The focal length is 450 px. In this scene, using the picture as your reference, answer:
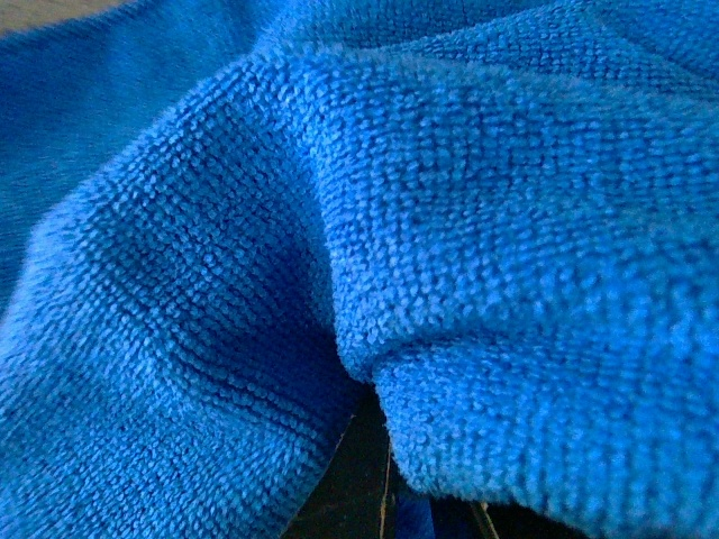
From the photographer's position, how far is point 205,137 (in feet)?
0.21

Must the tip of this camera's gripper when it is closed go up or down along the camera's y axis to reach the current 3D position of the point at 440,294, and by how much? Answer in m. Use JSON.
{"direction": "up", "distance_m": 0.020}

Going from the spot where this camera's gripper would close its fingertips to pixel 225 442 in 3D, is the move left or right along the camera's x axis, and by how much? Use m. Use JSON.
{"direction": "left", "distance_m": 0.031}

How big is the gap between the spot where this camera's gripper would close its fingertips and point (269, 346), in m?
0.04

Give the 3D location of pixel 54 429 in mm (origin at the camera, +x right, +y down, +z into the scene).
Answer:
(-54, 27, 79)

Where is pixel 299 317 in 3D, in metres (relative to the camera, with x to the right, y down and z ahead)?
(-0.010, 0.007, 0.076)

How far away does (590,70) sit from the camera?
0.07m

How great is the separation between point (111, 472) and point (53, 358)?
0.078ft

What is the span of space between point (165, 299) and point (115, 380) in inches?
0.74

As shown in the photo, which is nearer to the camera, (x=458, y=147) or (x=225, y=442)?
(x=458, y=147)

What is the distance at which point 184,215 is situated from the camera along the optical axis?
0.07 meters

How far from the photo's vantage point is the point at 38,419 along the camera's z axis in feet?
0.25

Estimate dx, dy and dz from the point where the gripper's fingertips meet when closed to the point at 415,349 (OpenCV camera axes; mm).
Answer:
(0, -12, -40)

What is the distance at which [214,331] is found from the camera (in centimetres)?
6.9

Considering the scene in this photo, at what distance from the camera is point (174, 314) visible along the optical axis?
6.6cm

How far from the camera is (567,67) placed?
68mm

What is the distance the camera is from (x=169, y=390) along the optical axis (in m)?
0.07

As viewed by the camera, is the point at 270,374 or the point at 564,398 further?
the point at 270,374

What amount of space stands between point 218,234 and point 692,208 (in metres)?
0.06

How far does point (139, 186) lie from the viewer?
64 mm

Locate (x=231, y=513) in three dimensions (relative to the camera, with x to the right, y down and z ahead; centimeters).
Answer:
(-2.1, 4.0, 7.4)

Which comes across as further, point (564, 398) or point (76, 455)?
point (76, 455)

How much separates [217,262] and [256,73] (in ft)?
0.09

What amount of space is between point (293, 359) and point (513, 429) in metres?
0.04
